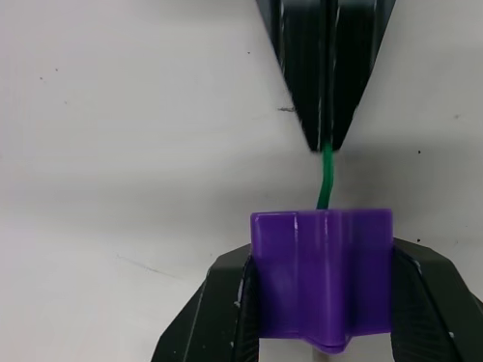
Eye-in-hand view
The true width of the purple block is three centimetres.
